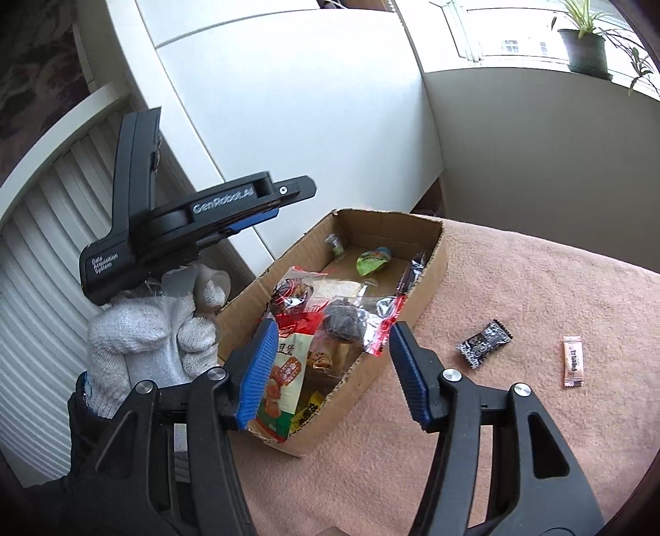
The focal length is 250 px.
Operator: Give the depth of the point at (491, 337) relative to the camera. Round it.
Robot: Its depth is about 18 cm.
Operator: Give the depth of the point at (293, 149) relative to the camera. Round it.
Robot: Its depth is about 35 cm.
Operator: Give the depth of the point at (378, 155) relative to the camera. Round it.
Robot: Its depth is about 49 cm.
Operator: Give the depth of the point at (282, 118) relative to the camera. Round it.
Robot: Its depth is about 32 cm.
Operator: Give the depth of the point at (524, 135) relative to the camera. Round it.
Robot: Its depth is about 45 cm.
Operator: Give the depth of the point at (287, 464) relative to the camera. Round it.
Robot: Its depth is about 17 cm.
